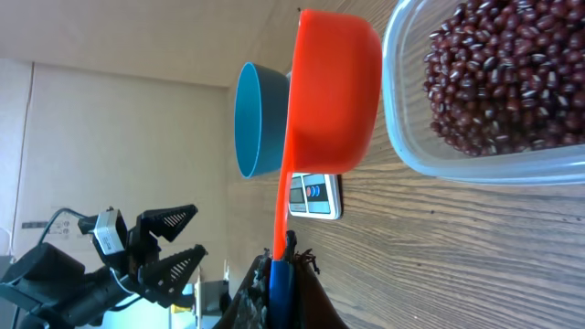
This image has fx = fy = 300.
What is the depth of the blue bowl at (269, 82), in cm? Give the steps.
Physical span ≈ 14.2 cm
Edges: (257, 174), (263, 67)
Apparent span = √((263 − 257)² + (174 − 67)²) = 107 px
Distance from the camera = focal length × physical span ÷ apparent span = 300 × 14.2 ÷ 107 = 39.8 cm
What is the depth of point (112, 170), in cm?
101.6
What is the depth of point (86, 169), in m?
0.982
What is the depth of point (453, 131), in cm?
17.9
